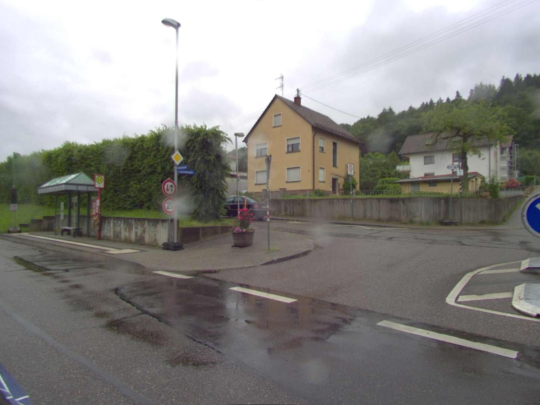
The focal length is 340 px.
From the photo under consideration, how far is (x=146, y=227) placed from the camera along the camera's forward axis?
43.0ft

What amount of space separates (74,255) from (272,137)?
2376 cm

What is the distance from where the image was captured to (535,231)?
5119 millimetres

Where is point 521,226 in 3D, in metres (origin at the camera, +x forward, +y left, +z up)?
(5.07, -3.72, -0.34)

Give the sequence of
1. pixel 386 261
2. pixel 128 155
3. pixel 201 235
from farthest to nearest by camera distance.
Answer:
pixel 128 155 → pixel 201 235 → pixel 386 261

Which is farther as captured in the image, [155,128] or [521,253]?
[155,128]

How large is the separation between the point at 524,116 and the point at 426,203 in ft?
42.1

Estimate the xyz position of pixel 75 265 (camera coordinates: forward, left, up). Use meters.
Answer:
(9.29, 5.45, -1.70)

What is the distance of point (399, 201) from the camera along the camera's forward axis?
17713mm

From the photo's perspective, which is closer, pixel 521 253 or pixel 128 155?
pixel 521 253

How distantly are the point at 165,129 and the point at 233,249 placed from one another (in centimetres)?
746

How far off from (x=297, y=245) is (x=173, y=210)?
4.62 m

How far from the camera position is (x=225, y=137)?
15.2 meters

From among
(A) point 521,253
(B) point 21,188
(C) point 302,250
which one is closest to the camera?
(A) point 521,253

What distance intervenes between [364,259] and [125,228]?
33.4 ft

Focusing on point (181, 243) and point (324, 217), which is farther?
point (324, 217)

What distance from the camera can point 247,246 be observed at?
38.0 ft

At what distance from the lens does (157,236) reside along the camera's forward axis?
12568 mm

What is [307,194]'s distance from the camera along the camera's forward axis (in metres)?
25.8

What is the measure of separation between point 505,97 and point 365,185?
1731 inches

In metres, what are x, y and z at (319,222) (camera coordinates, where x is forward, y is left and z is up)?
(19.03, -2.77, -1.11)

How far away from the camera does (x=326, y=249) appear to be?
10.5 metres

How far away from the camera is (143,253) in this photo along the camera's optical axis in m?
10.9
